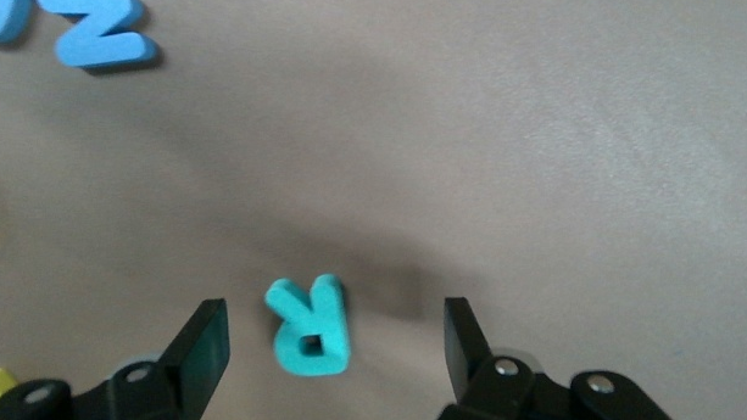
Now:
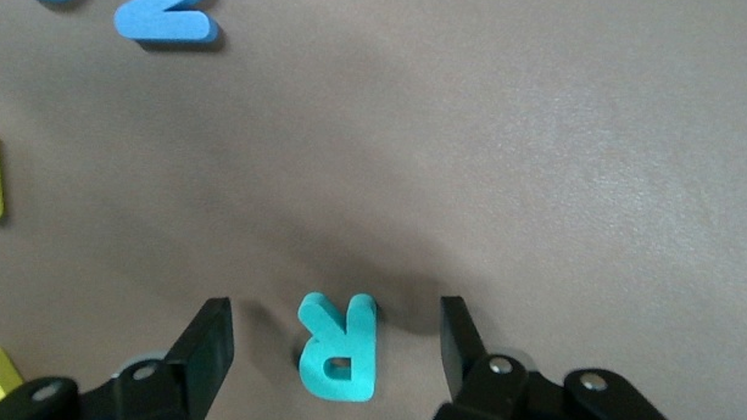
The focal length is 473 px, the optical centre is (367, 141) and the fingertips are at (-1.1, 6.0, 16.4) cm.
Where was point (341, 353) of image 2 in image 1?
[311, 331]
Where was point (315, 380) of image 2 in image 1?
[289, 359]
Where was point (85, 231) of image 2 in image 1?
[64, 251]
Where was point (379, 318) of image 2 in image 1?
[345, 294]
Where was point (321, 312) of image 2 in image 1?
[287, 295]
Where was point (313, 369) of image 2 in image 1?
[287, 349]
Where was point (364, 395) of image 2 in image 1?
[338, 368]
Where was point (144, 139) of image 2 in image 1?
[104, 158]
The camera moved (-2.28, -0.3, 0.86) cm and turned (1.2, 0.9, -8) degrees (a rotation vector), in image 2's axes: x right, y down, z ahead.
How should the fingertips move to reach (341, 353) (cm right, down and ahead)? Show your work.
In image 1: (311, 331)
Lens distortion: small
With the camera's turn undone = (311, 331) rotated by (-1.2, -0.9, 8) degrees = (276, 333)
Disparity in x = 276 − 341 = -65 px
Pixels from centre = 276 − 367 = -91 px
Depth = (focal length × move right − pixels from centre × move ahead) ÷ disparity = (473 × (-2.28) − (-91) × 0.86) ÷ (-65) = (-1078.44 − (-78.26)) ÷ (-65) = -1000.18 ÷ (-65) = 15.4 cm
Right of the camera = (x − centre x) × depth ÷ focal length = (341 − 367) × 15.4 ÷ 473 = -0.8 cm
Down from the camera = (y − centre y) × depth ÷ focal length = (353 − 141) × 15.4 ÷ 473 = 6.9 cm
From the fingertips = (right, down, depth) − fingertips = (-0.8, 6.9, 15.4) − (-1.1, 6.0, 16.4) = (0.3, 0.9, -1.0) cm
Would closing now pinch that exact spot? yes
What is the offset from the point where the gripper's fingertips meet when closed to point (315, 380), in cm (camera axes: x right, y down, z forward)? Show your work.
In image 1: (289, 359)
Lens distortion: small
With the camera's turn undone = (289, 359) rotated by (-1.2, -0.9, 8) degrees = (250, 358)
Disparity in x = 250 − 315 = -65 px
Pixels from centre = 250 − 367 = -117 px
Depth = (focal length × move right − pixels from centre × move ahead) ÷ disparity = (473 × (-2.28) − (-117) × 0.86) ÷ (-65) = (-1078.44 − (-100.62)) ÷ (-65) = -977.82 ÷ (-65) = 15.0 cm
Right of the camera = (x − centre x) × depth ÷ focal length = (315 − 367) × 15.0 ÷ 473 = -1.6 cm
Down from the camera = (y − centre y) × depth ÷ focal length = (380 − 141) × 15.0 ÷ 473 = 7.6 cm
From the fingertips = (right, down, depth) − fingertips = (-1.6, 7.6, 15.0) − (-1.1, 6.0, 16.4) = (-0.5, 1.6, -1.4) cm
Would closing now pinch that exact spot? maybe
